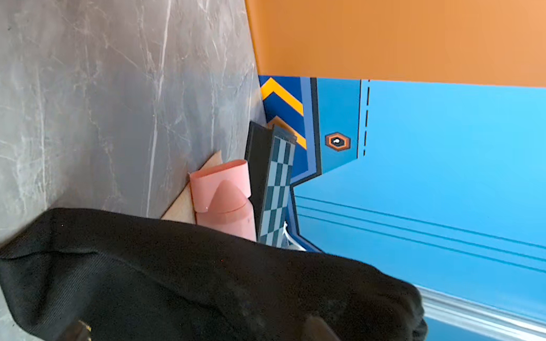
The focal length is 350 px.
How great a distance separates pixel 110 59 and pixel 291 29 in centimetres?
33.8

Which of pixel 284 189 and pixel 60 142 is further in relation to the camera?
pixel 284 189

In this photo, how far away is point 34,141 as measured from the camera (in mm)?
190

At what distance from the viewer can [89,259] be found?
195mm

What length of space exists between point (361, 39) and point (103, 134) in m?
0.39

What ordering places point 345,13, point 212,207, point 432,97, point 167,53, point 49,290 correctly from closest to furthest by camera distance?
point 49,290, point 167,53, point 212,207, point 345,13, point 432,97

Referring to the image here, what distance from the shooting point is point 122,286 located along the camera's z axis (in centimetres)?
19.1

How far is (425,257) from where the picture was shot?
86.4 cm

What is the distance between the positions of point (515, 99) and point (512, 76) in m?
0.04

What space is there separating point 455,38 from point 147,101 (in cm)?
39.0

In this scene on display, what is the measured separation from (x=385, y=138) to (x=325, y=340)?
1.878 ft

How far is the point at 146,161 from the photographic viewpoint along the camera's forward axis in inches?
11.92

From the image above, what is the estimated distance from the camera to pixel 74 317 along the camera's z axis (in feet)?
0.66

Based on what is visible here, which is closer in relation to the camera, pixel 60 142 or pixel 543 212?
pixel 60 142

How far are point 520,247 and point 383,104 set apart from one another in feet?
1.24

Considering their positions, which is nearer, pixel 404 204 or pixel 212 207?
pixel 212 207

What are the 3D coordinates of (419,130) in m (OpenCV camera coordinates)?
(0.218, -0.062, 0.607)

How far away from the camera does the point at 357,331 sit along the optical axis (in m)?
0.15

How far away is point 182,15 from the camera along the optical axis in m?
0.32

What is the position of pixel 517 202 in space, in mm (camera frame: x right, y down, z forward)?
(376, 43, 666)

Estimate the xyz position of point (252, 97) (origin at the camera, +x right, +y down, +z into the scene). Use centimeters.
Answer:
(-3.4, -10.6, 53.8)

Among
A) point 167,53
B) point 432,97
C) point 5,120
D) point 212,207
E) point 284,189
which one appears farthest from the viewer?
point 284,189

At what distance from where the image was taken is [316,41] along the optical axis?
528 mm
